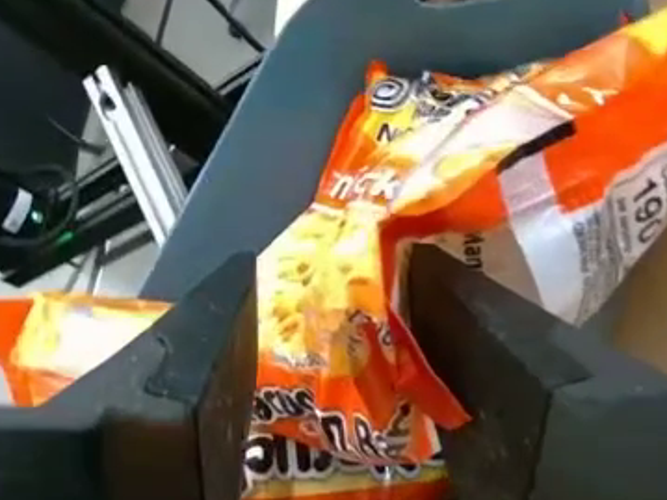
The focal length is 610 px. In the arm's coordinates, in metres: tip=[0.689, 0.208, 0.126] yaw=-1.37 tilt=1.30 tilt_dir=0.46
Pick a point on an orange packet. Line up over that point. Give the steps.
Orange packet: pixel (318, 315)
Where the gripper would land: (329, 280)
Gap right in the image ~ -0.002 m
Gap up in the image ~ -0.008 m
Image right, in the arm's axes = (cos(yaw), sin(yaw)) = (cos(-1.37), sin(-1.37)) = (0.199, -0.980)
Image up, in the arm's axes = (-sin(yaw), cos(yaw)) = (0.980, 0.199)
Move = gap right * image right + gap up * image up = -0.002 * (0.199, -0.980) + (-0.008) * (0.980, 0.199) = (-0.008, 0.000) m
Goal = tip + move = (0.689, 0.208) + (-0.008, 0.000) = (0.681, 0.208) m
Length of the move = sqrt((-0.008)**2 + 0.000**2) = 0.008 m
Lined up before the move (within 0.02 m)? 0.008 < 0.02, so yes
